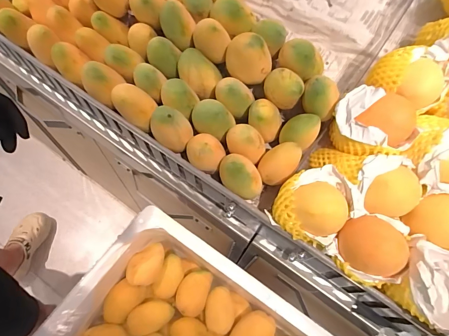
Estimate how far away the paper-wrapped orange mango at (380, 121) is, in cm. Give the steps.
Edge pixels: (334, 113), (418, 131)
True size ≈ 11.8 cm
Size in the image = √((418 − 334)² + (131 − 113)²) = 86 px
Focal length ≈ 310 px
Distance = focal length × true size / size in the image = 310 × 11.8 / 86 = 42.5 cm
